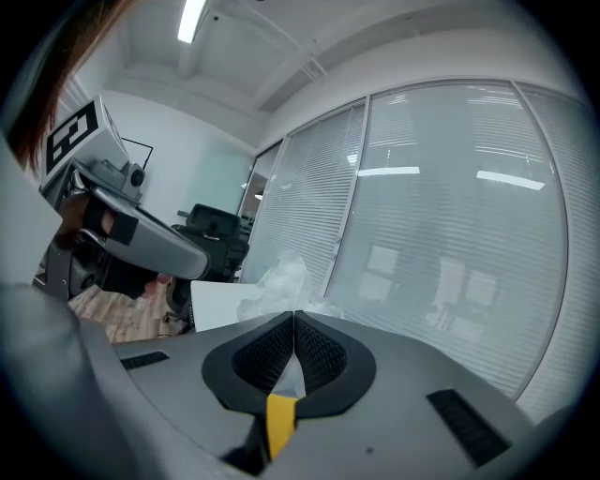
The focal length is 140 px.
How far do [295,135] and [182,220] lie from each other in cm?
186.4

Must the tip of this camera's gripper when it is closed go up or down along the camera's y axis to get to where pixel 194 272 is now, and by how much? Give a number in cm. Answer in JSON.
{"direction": "up", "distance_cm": 2.8}

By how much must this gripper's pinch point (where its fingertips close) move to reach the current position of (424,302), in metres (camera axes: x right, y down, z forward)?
(0.469, 0.180, 0.293)

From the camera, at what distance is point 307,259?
2.866 ft

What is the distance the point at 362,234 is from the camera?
2.131 feet

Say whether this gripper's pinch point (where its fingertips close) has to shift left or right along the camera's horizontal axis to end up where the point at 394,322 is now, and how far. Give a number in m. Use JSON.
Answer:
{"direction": "right", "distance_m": 0.385}

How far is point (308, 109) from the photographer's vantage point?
125.5 cm

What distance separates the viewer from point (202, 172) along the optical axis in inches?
66.81

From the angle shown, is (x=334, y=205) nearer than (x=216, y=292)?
No

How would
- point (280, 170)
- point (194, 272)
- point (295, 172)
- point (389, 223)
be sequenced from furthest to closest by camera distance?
point (280, 170) > point (295, 172) > point (389, 223) > point (194, 272)

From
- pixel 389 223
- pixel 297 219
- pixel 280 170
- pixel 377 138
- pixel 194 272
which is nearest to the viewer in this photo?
pixel 194 272

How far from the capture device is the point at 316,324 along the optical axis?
8.3 cm

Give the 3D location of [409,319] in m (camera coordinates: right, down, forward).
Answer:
(0.420, 0.305, 0.421)

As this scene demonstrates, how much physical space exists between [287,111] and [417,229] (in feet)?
7.624

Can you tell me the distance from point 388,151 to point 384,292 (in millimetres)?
709

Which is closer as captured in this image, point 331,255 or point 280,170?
point 331,255

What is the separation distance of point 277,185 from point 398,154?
1091mm

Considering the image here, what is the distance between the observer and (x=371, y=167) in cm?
67.3

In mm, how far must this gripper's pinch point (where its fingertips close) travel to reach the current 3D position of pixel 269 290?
24

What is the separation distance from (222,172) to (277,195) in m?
1.235

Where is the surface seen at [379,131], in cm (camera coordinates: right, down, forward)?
(47.7, -65.0, 66.2)

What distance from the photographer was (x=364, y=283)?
592 mm

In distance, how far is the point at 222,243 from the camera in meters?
0.781

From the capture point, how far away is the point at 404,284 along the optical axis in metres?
0.469

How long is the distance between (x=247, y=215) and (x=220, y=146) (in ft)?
3.794

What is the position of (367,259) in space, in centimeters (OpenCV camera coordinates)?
(31.0, 8.9, 60.5)

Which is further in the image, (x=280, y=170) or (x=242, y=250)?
(x=280, y=170)
